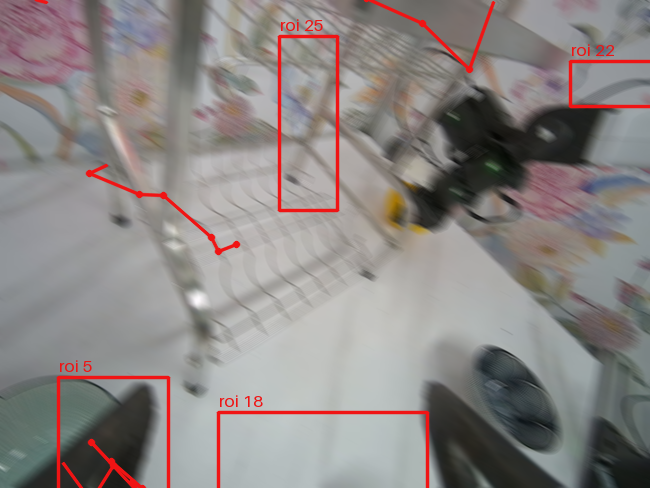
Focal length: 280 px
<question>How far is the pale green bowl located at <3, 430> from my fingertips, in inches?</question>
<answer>9.6 in.</answer>
